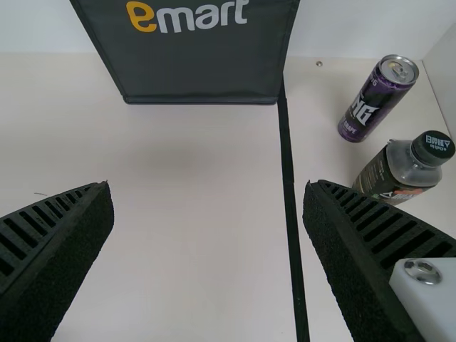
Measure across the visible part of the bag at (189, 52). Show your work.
Real span ≈ 28.2 cm
Opposite edges: (97, 52), (286, 52)
Span in the image = 286 − 97 = 189 px
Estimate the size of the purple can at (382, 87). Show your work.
Real span ≈ 15.5 cm
Opposite edges: (342, 136), (407, 59)
Span in the image = √((407 − 342)² + (136 − 59)²) = 101 px
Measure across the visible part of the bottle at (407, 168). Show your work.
Real span ≈ 7.3 cm
Opposite edges: (384, 146), (428, 188)
Span in the image = √((428 − 384)² + (188 − 146)²) = 61 px
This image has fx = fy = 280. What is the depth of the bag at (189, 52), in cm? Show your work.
Distance = focal length × real span ÷ span in the image = 280 × 28.2 ÷ 189 = 41.8 cm
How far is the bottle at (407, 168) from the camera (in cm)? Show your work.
Distance = focal length × real span ÷ span in the image = 280 × 7.3 ÷ 61 = 33.5 cm
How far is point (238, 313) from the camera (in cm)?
38.4
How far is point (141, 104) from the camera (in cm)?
53.3
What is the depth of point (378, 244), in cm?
7.0
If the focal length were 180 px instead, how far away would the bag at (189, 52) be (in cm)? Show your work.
Distance = focal length × real span ÷ span in the image = 180 × 28.2 ÷ 189 = 26.9 cm
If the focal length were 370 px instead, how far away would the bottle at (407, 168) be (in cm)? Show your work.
Distance = focal length × real span ÷ span in the image = 370 × 7.3 ÷ 61 = 44.3 cm
